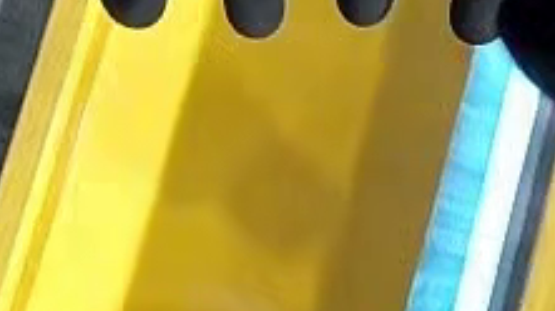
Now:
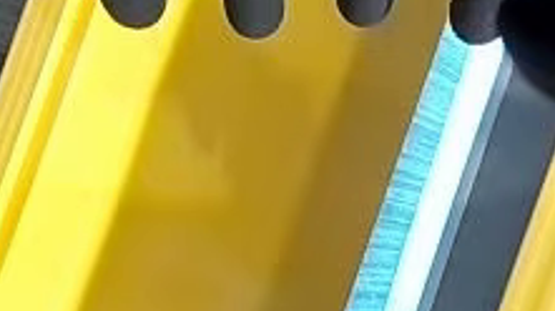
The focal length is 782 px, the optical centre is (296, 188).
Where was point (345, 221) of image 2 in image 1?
[396, 258]
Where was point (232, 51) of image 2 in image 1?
[251, 78]
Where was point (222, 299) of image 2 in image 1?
out of view
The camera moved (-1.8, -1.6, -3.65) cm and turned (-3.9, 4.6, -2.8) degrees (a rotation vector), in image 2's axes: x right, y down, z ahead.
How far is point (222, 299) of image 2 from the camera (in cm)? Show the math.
Match in image 1: out of view, so can't triangulate
Depth by eye ≈ 69.7 cm
